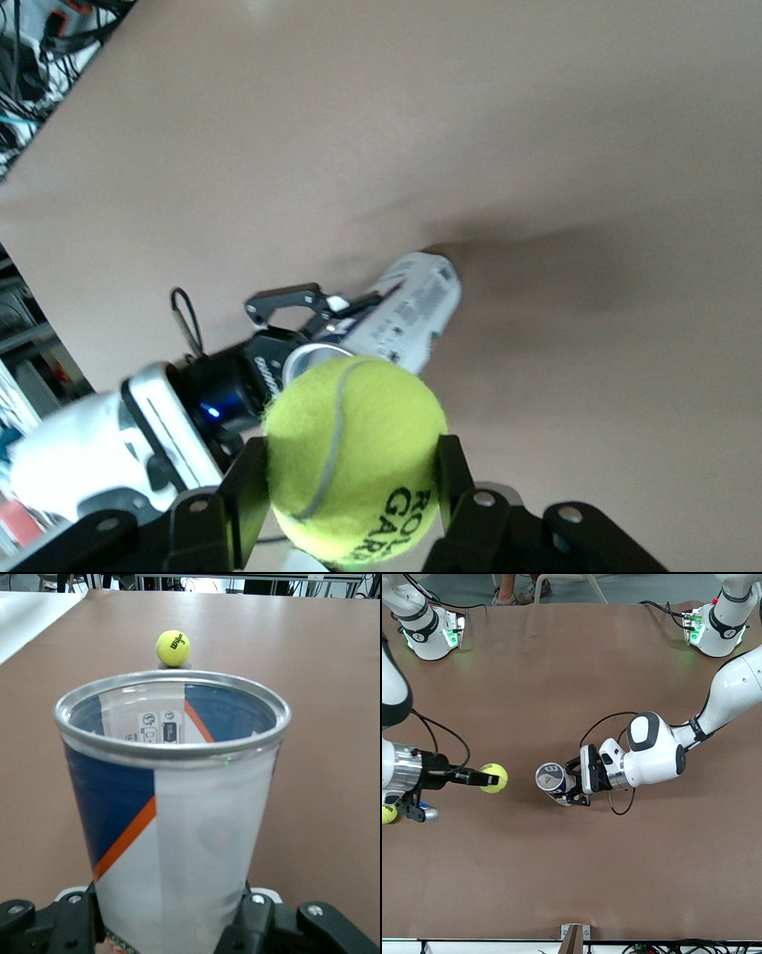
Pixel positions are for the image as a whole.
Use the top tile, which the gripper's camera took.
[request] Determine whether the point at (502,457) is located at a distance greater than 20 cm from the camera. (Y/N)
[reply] Y
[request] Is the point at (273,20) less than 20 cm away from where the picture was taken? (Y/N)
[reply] N
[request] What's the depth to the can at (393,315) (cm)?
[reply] roughly 33.9 cm
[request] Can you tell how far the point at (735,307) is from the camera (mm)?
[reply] roughly 342 mm
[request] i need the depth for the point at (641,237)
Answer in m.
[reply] roughly 0.356 m
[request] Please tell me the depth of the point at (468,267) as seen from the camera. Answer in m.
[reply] roughly 0.449 m
